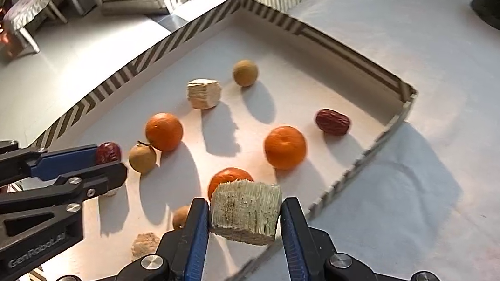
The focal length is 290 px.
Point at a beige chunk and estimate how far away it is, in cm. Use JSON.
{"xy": [246, 208], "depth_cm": 10.8}
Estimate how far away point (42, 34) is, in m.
2.32
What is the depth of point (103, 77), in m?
1.60
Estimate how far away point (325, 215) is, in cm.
19.1
